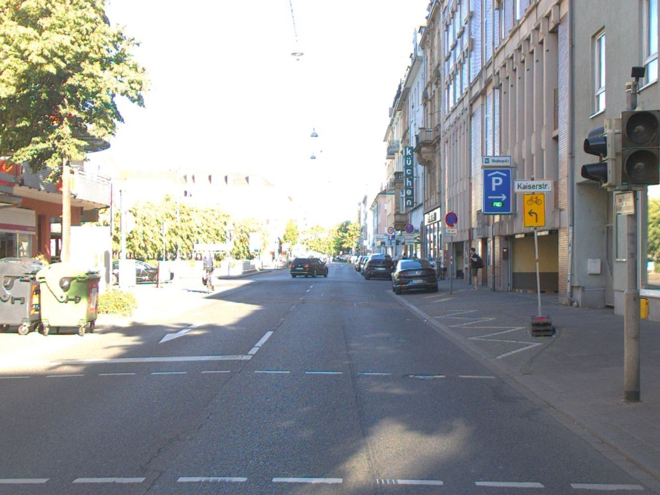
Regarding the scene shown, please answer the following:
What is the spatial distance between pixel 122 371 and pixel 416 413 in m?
5.02

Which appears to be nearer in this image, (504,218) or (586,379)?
(586,379)

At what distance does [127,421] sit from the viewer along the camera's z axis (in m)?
7.97

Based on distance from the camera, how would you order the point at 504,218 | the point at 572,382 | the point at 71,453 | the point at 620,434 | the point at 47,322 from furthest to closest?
the point at 504,218
the point at 47,322
the point at 572,382
the point at 620,434
the point at 71,453

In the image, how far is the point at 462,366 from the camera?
1202 centimetres

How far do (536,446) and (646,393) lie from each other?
2655 millimetres

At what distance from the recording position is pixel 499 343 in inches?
580

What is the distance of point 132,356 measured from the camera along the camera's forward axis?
44.0 ft

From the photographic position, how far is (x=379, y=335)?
1654cm

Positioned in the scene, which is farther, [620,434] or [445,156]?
[445,156]

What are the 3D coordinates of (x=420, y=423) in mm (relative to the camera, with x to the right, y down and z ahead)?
(856, 1592, 7768)

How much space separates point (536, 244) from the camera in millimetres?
33433

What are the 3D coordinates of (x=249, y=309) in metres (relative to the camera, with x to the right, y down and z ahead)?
(-2.35, 1.74, 24.40)

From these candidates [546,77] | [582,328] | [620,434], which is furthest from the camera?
[546,77]

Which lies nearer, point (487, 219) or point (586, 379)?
point (586, 379)

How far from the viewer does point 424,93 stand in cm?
6019

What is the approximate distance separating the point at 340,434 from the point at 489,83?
30.0 m

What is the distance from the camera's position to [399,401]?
352 inches

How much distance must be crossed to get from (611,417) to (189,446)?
4.05 metres

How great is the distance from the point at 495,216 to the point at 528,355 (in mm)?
21466

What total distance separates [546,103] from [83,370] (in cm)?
1807

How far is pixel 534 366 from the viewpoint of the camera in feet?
38.0

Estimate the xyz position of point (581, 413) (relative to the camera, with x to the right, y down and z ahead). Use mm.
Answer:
(2571, 1609, 8292)
